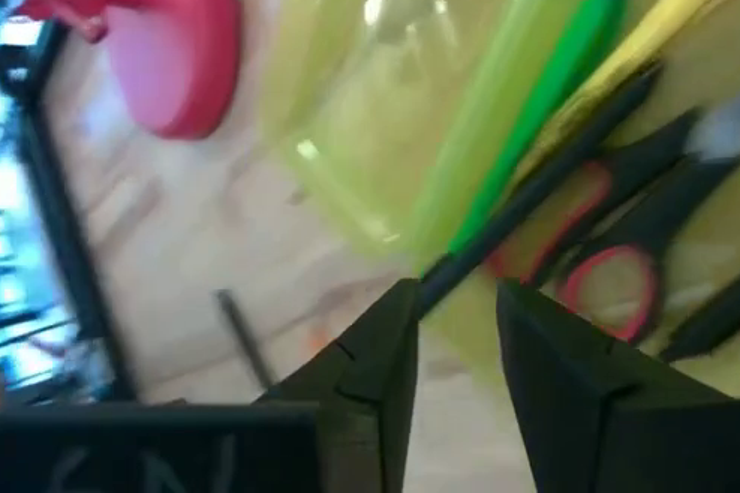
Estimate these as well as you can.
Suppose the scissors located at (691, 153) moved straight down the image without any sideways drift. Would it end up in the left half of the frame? No.
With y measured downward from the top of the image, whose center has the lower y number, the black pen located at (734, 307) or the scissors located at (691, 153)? The scissors.
